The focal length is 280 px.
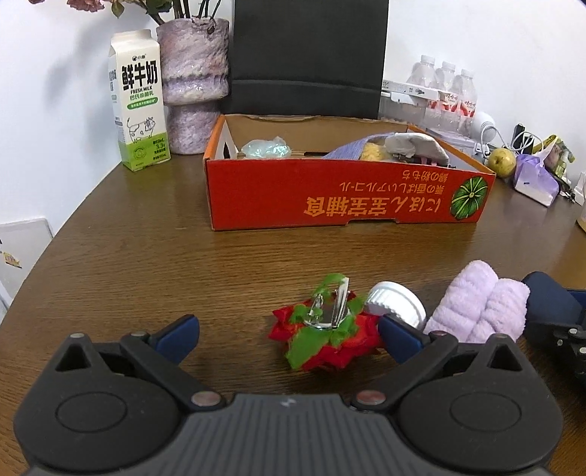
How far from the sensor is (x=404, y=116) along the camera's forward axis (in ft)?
1.549

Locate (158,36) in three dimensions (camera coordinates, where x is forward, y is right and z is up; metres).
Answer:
(0.329, -0.216, 0.330)

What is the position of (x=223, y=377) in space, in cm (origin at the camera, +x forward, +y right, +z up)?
(14.0, -3.9, -7.8)

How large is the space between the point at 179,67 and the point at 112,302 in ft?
1.165

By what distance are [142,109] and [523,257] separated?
0.558 metres

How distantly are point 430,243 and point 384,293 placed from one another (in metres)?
0.148

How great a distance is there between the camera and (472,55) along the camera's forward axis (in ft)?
1.576

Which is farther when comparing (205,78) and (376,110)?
(376,110)

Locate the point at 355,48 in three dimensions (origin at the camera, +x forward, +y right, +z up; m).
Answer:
(0.376, 0.103, 0.312)

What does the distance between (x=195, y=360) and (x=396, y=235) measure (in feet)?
0.709

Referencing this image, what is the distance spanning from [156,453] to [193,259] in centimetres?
19.8

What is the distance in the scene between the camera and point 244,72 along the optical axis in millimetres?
388

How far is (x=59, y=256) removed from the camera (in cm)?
21.4

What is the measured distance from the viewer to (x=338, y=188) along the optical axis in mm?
247

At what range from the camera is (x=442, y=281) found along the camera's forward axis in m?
0.215

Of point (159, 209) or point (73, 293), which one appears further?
point (159, 209)

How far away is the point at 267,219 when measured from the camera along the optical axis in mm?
256

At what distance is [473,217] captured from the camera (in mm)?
300

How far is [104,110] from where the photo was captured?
453 mm

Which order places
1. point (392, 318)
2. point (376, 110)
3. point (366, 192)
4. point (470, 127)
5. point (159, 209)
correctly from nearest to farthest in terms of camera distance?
point (392, 318) < point (366, 192) < point (159, 209) < point (376, 110) < point (470, 127)

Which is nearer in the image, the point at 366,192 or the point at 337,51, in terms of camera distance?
the point at 366,192

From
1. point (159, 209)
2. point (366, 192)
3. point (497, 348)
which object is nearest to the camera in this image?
point (497, 348)

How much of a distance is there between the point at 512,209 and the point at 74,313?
23.03 inches
